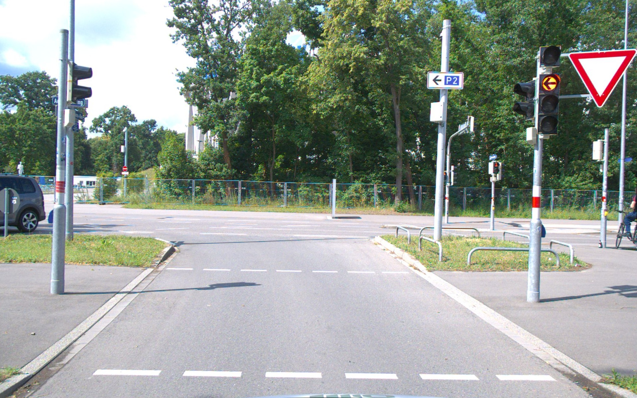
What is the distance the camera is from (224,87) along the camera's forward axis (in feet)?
138

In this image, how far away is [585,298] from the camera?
7.92 meters

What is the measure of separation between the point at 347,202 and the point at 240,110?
1094 centimetres

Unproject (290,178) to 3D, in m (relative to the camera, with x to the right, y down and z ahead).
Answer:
(-2.83, -1.38, 45.70)

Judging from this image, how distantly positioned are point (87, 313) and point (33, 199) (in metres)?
11.4

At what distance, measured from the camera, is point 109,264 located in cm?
1030

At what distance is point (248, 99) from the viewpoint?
138ft

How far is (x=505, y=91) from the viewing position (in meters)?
43.1

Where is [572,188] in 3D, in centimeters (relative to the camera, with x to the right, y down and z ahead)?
(2005, -53, 4310)

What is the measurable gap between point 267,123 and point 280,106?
119 inches

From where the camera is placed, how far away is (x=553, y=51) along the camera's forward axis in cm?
739

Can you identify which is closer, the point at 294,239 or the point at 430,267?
the point at 430,267

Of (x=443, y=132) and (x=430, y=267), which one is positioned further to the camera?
(x=443, y=132)

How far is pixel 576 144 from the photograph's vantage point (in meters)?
45.4

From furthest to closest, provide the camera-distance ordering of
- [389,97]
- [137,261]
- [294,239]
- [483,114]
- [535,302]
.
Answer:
[483,114] > [389,97] > [294,239] > [137,261] > [535,302]

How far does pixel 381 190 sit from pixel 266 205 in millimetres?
9109

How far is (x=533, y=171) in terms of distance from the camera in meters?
43.4

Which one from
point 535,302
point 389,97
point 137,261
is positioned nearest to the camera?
point 535,302

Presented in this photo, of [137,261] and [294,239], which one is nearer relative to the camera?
[137,261]

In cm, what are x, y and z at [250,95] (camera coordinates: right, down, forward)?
(-558, -730, 4072)

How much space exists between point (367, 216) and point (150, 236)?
73.4 feet

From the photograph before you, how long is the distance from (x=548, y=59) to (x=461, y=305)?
348cm

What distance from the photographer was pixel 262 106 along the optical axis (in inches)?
1795
